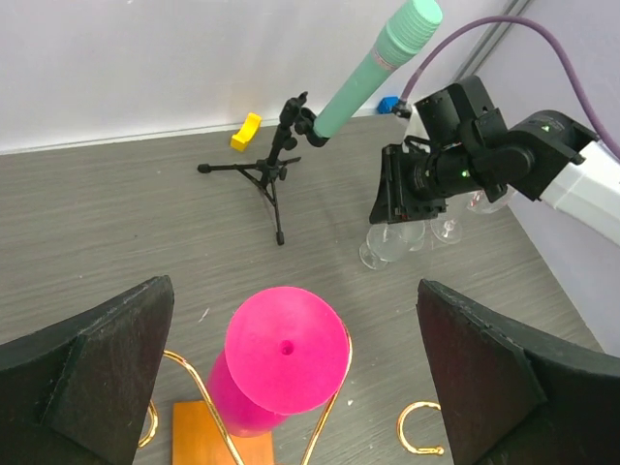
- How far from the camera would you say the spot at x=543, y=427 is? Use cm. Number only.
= 7.3
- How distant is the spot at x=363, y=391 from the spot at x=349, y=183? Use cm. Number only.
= 37.6
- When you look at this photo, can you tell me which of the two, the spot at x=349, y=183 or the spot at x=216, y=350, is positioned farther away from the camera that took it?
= spot at x=349, y=183
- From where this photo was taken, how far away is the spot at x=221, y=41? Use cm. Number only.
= 63.1
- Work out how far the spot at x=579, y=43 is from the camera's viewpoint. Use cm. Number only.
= 74.3
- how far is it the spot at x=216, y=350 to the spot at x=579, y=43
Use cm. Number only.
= 80.2
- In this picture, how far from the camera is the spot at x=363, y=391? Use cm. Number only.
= 60.6
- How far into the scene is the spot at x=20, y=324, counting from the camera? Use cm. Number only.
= 51.7
